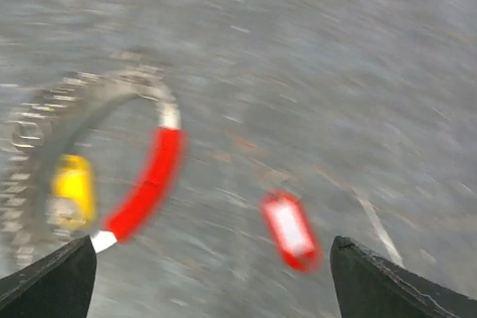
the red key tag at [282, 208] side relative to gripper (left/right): right
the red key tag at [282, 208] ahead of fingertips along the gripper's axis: 7.9 cm
